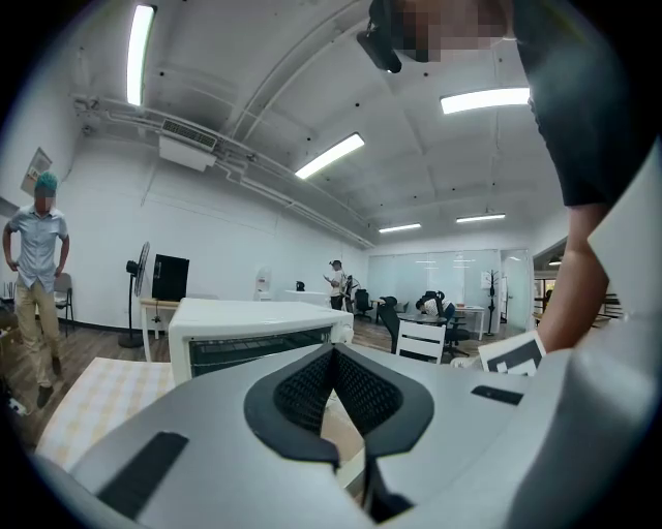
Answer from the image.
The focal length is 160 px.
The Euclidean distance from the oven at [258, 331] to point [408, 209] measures 506 centimetres.
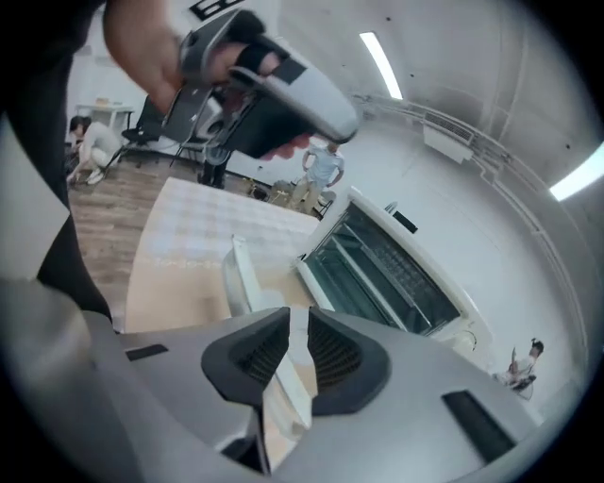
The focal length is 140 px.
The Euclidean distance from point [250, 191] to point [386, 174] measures 289 centimetres.
